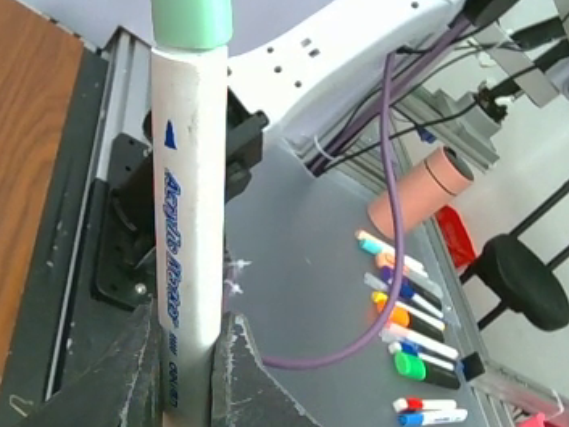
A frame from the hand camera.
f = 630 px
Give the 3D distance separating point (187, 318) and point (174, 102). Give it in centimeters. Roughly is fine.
About 4cm.
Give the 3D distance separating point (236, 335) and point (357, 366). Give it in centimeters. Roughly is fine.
About 53cm.
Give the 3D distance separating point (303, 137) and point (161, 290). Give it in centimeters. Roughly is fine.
About 74cm.
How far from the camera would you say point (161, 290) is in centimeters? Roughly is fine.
About 12cm.
